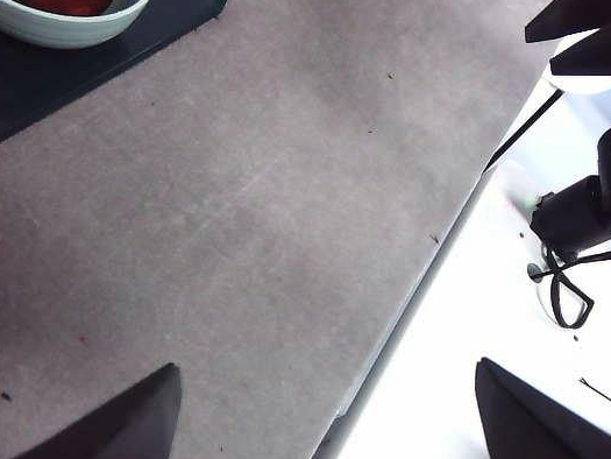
1. Measure the surface at (466,374) to the surface at (534,182), straight line. A rough figure will do.
9 inches.
2. Tell me the distance between the camera and the bowl @ (77,26). A rough figure will do.
11 inches.
3. Distance of the surface at (534,182) from the lens? A rough figure will do.
21 inches.
4. Depth reading at the surface at (549,274)? A rough figure will do.
19 inches.
